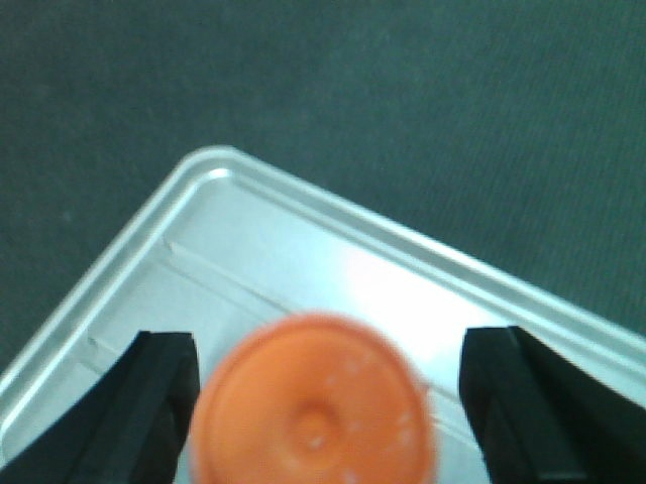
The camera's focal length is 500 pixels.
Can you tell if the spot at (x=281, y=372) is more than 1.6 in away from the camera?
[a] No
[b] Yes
b
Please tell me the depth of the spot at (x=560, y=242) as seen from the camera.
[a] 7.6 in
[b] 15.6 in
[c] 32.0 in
a
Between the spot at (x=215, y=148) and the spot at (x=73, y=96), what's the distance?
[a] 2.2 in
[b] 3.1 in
b
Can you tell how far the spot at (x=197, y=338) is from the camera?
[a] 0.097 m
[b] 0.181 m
b
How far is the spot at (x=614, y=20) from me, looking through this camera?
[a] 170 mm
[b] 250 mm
b
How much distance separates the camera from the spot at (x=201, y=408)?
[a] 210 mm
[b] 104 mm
b
